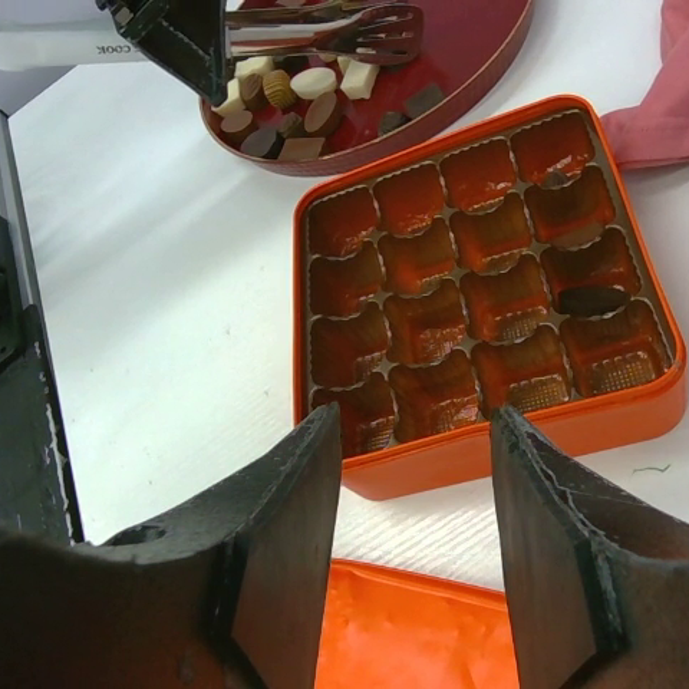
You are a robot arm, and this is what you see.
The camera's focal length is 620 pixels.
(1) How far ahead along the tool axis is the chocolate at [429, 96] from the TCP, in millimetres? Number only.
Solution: 332
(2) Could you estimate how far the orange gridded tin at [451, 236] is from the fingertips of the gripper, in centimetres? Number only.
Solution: 21.5
